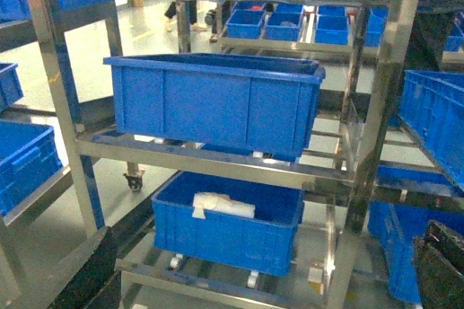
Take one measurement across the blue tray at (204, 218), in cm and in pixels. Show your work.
Actual size ≈ 40.6 cm
Opposite edges: (154, 210), (294, 234)
Size in the image = sqrt((294 - 154)^2 + (234 - 210)^2) = 142 px
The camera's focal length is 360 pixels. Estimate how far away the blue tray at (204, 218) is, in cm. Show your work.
Distance = focal length * actual size / size in the image = 360 * 40.6 / 142 = 102.9 cm
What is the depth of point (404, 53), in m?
0.578
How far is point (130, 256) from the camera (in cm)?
141.7
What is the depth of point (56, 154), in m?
1.232
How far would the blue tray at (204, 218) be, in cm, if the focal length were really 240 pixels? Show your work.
Distance = focal length * actual size / size in the image = 240 * 40.6 / 142 = 68.6 cm
